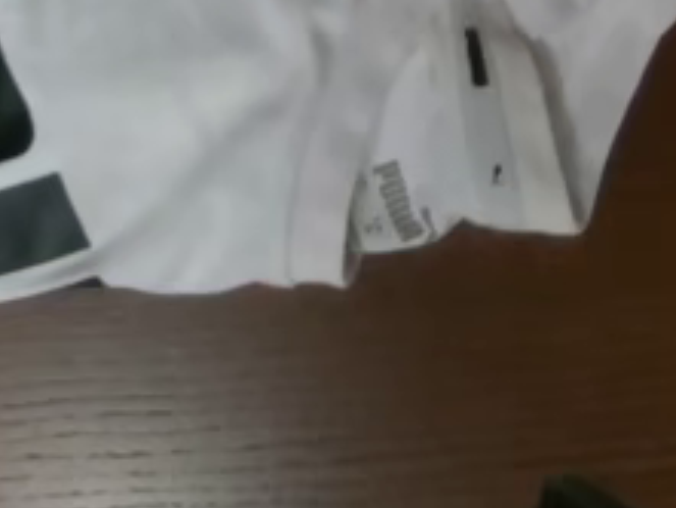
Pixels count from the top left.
Operator: Is it the spot at 273,381 or the spot at 59,133 that's closer to the camera?
Robot: spot at 59,133
Operator: Is it the spot at 383,74 or the spot at 307,429 that's closer to the camera?
Robot: spot at 383,74
Operator: Is it the spot at 457,50 or the spot at 454,411 that's closer to the camera?
Robot: spot at 457,50
Operator: Checking: how far is the spot at 29,344 from my camera right now (inches)? A rough figure will do. Number only.
Robot: 11
Operator: How far apart are the spot at 457,50 and the spot at 29,344 in real space, point to point (inches)? A rough figure will do. Number only.
Robot: 5
Operator: Between the spot at 307,429 and the spot at 383,74, how far is it (inches)? A rough figure will do. Number only.
Robot: 4
